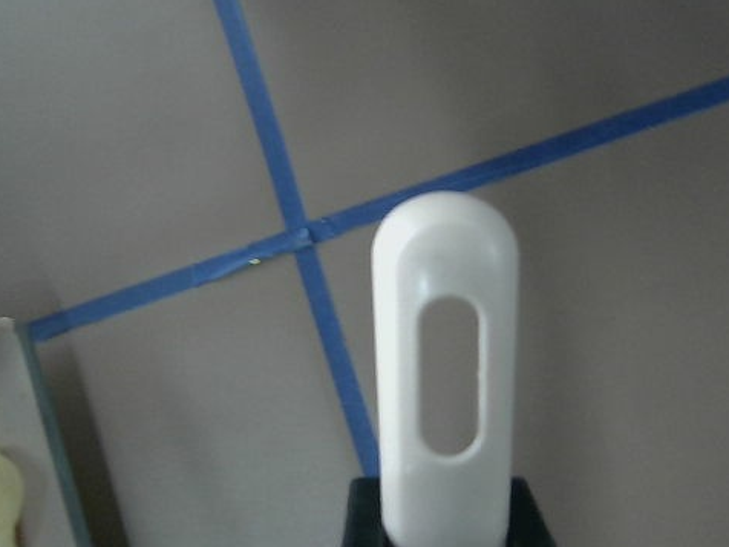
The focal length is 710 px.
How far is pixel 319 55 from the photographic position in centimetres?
30.8

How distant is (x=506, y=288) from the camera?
12.9cm

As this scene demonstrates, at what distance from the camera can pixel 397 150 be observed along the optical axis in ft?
1.000

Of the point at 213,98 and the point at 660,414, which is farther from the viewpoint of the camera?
the point at 213,98

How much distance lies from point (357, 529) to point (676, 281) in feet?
0.687

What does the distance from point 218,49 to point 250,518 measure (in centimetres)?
20.5

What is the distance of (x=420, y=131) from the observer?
304 mm

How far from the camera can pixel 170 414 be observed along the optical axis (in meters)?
0.314

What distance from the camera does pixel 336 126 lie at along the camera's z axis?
30.7 cm

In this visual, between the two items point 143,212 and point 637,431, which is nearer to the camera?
point 637,431

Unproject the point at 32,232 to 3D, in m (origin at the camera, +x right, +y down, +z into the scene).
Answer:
(-0.148, -0.018, 0.321)

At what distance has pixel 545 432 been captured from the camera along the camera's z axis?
0.297m

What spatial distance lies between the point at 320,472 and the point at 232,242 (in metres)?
0.106

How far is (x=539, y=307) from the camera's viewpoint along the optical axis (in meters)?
0.298

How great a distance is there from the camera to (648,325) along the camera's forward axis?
0.961ft

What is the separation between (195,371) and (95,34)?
15.6 centimetres

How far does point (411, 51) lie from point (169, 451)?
0.203 meters

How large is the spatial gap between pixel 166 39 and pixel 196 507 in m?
0.206

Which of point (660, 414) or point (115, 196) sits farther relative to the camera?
point (115, 196)

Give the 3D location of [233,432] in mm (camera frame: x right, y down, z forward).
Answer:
(-57, 69, 310)

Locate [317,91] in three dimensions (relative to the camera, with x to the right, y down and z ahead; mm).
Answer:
(-20, -79, 308)

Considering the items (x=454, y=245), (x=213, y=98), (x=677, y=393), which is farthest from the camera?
(x=213, y=98)

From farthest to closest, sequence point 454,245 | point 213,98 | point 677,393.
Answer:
point 213,98
point 677,393
point 454,245
